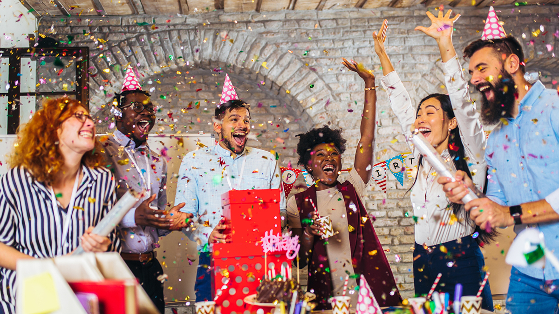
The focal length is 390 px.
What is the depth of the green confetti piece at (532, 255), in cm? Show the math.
Edges: (525, 260), (543, 248)
True size ~ 6.2 cm
Size in pixels = sqrt((543 - 525)**2 + (260 - 248)**2) = 22 px
Depth = focal length * true size / size in pixels = 390 * 6.2 / 22 = 109.9 cm
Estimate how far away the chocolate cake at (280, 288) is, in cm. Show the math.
Edges: (256, 295), (303, 293)
True size ~ 16.9 cm
Size in pixels = sqrt((303 - 256)**2 + (295 - 293)**2) = 47 px
Depth = focal length * true size / size in pixels = 390 * 16.9 / 47 = 140.2 cm
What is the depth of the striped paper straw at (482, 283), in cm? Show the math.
Edges: (488, 272), (477, 297)
True size ~ 9.4 cm
Size in pixels = sqrt((488 - 477)**2 + (297 - 272)**2) = 27 px
Depth = focal length * true size / size in pixels = 390 * 9.4 / 27 = 135.8 cm
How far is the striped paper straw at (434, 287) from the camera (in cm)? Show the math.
Edges: (441, 273), (426, 299)
True size ~ 10.2 cm
Size in pixels = sqrt((441 - 426)**2 + (299 - 273)**2) = 30 px
Depth = focal length * true size / size in pixels = 390 * 10.2 / 30 = 132.6 cm
